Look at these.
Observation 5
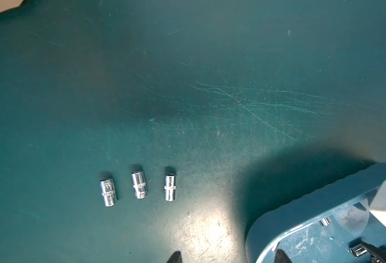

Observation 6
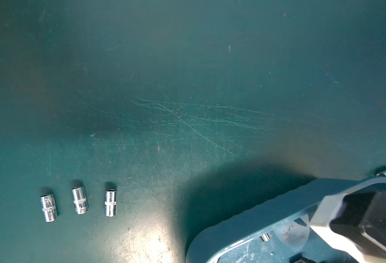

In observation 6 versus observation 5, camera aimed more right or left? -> right
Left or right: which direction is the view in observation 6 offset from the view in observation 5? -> right
